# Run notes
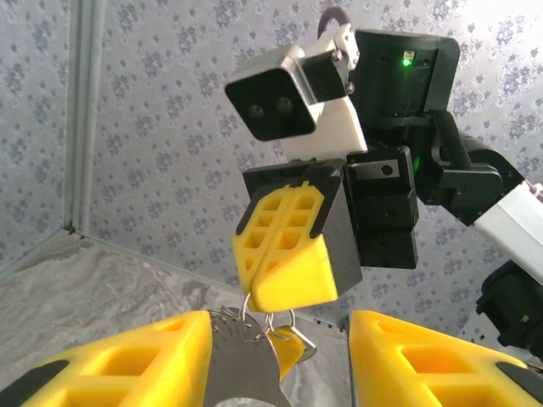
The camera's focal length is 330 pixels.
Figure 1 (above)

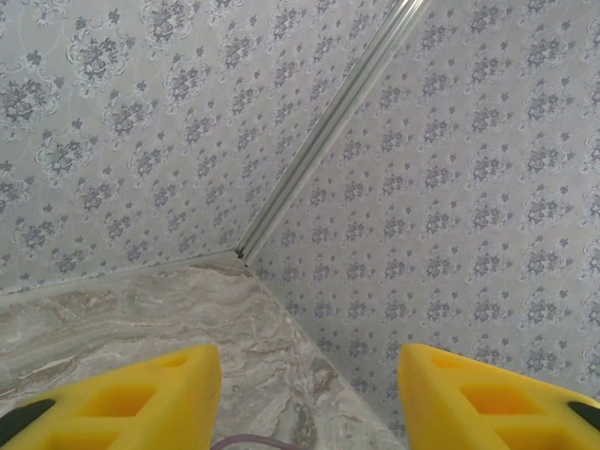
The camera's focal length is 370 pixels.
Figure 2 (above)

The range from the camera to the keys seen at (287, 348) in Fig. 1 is 15.3cm.
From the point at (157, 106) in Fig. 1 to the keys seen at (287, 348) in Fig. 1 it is 64.5cm.
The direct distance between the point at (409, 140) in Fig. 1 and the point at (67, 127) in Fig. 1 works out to 70.4cm.
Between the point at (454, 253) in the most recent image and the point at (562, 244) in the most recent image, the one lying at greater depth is the point at (454, 253) in the most recent image.
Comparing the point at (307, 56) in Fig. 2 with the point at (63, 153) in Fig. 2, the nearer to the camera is the point at (63, 153) in Fig. 2.
